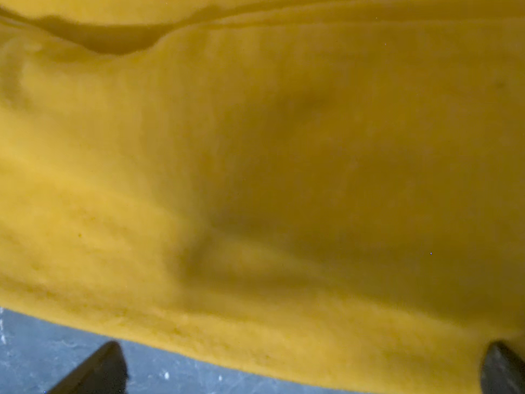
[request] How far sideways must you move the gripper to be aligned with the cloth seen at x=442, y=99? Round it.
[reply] right by 3 centimeters
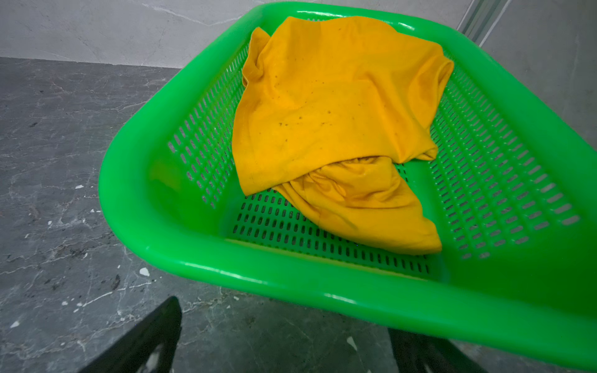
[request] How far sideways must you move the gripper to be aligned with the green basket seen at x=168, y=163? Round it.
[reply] left by 7 centimeters
